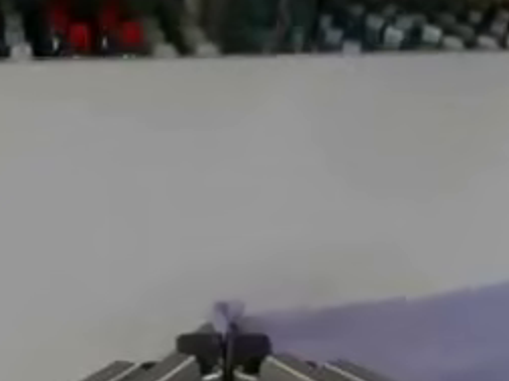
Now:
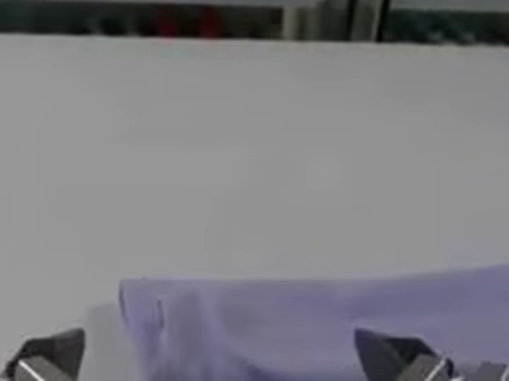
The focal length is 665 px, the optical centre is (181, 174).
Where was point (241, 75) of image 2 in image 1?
[254, 125]
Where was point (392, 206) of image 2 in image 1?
out of view
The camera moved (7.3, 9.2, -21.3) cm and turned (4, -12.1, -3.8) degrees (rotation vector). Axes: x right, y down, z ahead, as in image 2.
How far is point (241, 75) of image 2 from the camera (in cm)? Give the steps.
In image 1: (254, 125)
Lens distortion: small
Corrected for the turn = (254, 125) rotated by (-4, 12.1, 3.8) degrees = (403, 180)
Disparity in x = 403 - 241 = 162 px
Pixels from centre = 403 - 181 = 222 px
Depth = (focal length * move right - pixels from centre * move ahead) / disparity = (665 * 7.3 - 222 * (-21.3)) / 162 = (4854.5 - (-4728.6)) / 162 = 9583.1 / 162 = 59.2 cm
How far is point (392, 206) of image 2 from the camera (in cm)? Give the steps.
In image 1: out of view, so can't triangulate
Estimated depth ~ 42.1 cm
